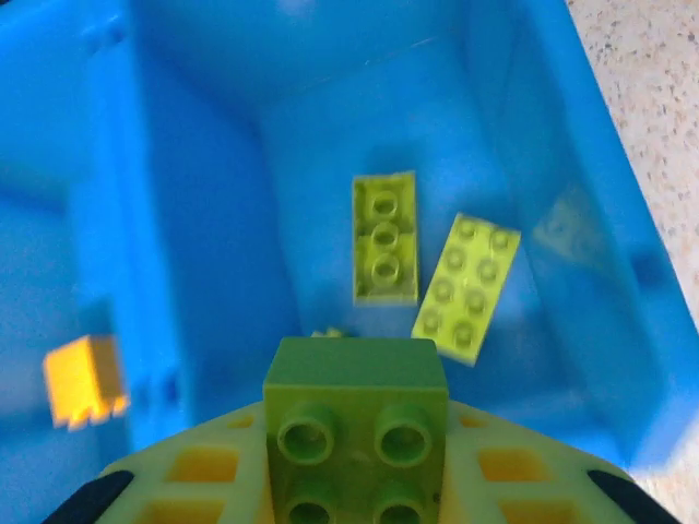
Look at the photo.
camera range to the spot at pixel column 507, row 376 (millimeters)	211
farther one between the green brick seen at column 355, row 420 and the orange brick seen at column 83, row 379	orange brick
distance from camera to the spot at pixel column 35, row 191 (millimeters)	275
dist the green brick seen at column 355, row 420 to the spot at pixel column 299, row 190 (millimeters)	195
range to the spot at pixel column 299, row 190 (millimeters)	250
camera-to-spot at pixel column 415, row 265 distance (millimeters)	209
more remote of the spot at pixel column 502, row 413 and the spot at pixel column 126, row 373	spot at pixel column 502, row 413
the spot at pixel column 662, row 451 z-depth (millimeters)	129
